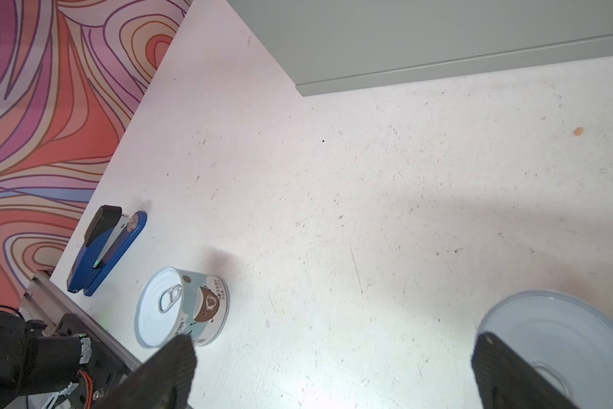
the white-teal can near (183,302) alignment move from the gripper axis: 14.7 cm to the left, 14.5 cm down
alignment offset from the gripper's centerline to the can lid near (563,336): 12.3 cm to the right, 5.0 cm down
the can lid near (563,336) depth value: 15.4 cm
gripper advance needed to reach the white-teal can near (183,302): 15.1 cm
